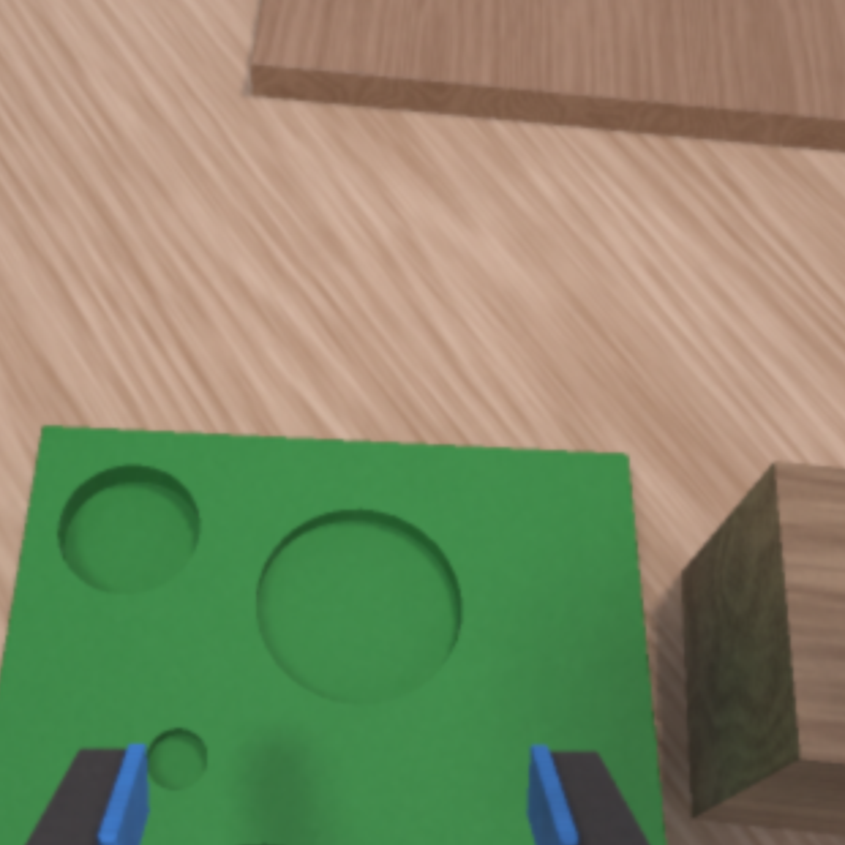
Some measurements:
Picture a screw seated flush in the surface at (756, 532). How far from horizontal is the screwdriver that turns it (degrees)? 0
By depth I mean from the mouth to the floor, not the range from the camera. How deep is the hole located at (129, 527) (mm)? 7
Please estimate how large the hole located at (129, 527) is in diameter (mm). 25
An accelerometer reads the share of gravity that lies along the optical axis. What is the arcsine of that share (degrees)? 60
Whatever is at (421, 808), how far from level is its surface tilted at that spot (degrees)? 0
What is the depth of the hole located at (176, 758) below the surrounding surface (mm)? 4
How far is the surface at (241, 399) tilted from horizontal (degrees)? 0
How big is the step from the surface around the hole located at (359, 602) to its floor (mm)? 5
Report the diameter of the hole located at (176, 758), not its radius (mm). 10
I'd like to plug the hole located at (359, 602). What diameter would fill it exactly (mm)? 36
